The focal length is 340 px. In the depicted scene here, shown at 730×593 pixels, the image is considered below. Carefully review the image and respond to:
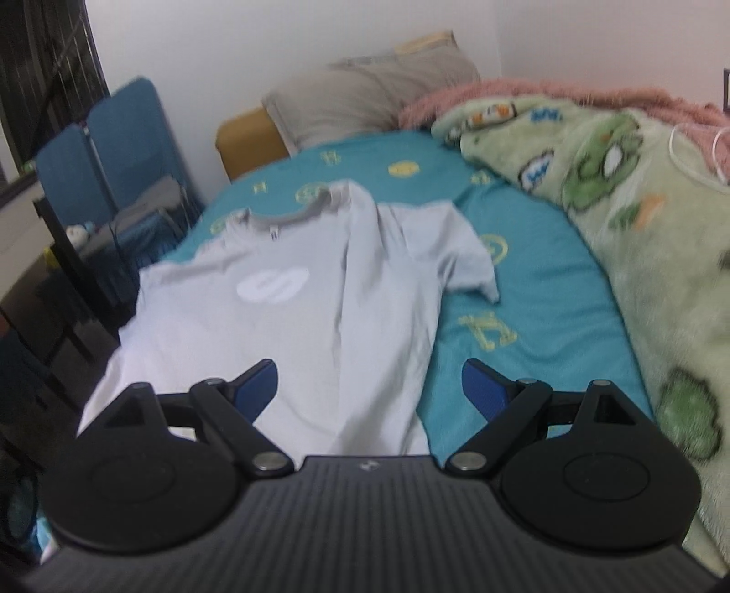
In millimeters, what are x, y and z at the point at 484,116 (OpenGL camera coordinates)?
(229, 336, -601)

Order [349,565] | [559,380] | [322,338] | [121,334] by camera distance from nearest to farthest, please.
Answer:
[349,565]
[559,380]
[322,338]
[121,334]

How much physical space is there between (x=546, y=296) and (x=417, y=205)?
11.04 inches

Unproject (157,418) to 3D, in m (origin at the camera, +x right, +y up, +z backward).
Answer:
(-0.051, -0.033, -0.065)

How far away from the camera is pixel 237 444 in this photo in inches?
2.42

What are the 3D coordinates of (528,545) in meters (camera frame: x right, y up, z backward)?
(0.023, -0.039, -0.035)

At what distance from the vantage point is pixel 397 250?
1.395ft

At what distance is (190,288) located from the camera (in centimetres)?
46.5

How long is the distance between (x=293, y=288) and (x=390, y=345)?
178 millimetres

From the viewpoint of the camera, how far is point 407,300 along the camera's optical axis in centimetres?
31.9

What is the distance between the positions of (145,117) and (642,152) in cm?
149.4

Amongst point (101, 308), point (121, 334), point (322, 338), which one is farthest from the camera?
point (101, 308)

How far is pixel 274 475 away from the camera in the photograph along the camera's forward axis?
55 millimetres

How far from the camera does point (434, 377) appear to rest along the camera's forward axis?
281mm

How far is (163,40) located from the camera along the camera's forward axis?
0.864 metres

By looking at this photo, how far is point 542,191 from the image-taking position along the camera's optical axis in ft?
1.534

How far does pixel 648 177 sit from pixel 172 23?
1.471 m

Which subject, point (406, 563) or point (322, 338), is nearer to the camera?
point (406, 563)

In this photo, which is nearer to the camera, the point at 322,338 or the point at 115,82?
the point at 322,338

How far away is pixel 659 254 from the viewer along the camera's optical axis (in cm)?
20.2

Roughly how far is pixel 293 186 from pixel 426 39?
0.758 m

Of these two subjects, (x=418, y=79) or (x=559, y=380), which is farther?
(x=418, y=79)

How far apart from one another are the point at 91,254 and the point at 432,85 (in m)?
1.230
